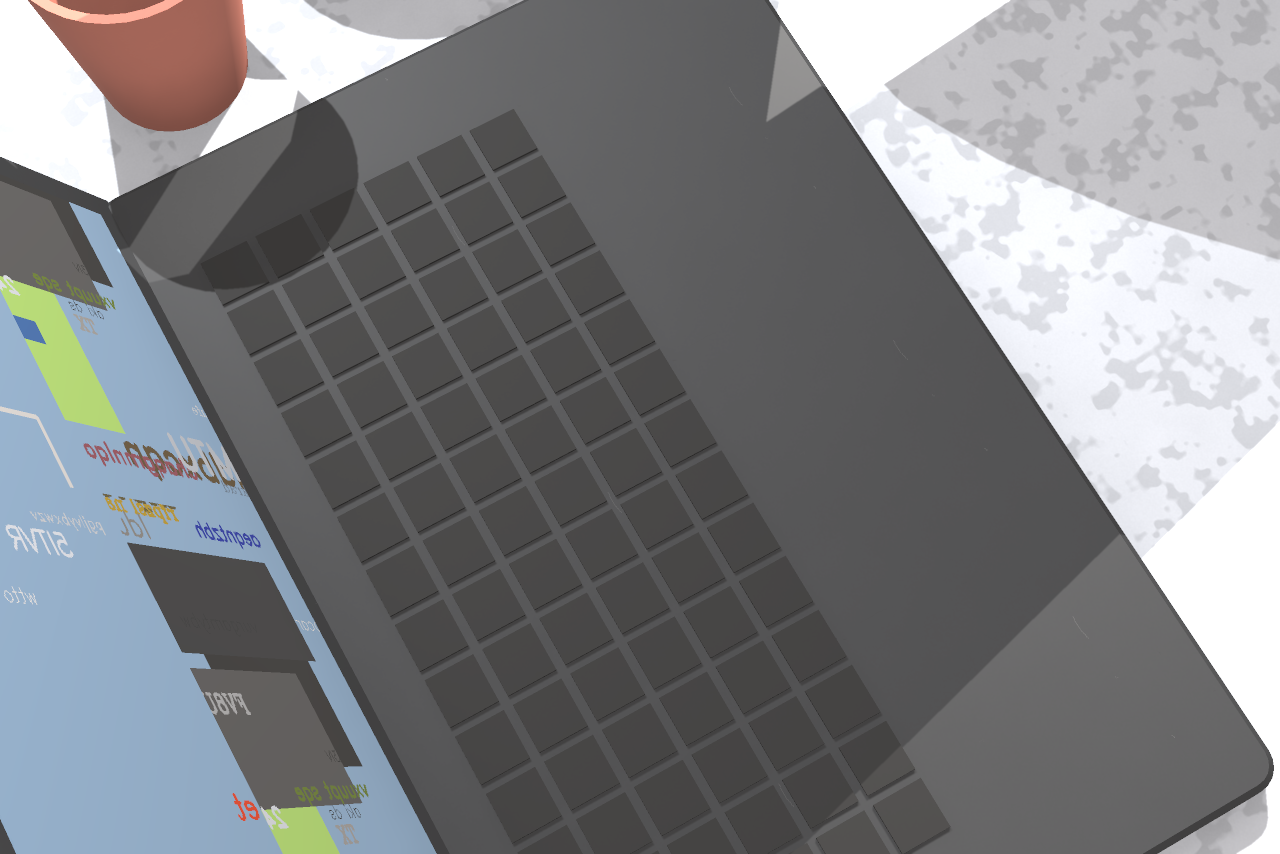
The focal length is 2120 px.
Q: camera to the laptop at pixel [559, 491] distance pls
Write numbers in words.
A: six hundred thirty-seven millimetres
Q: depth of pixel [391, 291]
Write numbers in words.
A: six hundred sixty millimetres
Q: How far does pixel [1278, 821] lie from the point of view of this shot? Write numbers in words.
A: six hundred eighteen millimetres
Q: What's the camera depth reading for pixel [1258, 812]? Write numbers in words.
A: six hundred nineteen millimetres
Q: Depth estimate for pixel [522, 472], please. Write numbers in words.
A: six hundred forty millimetres
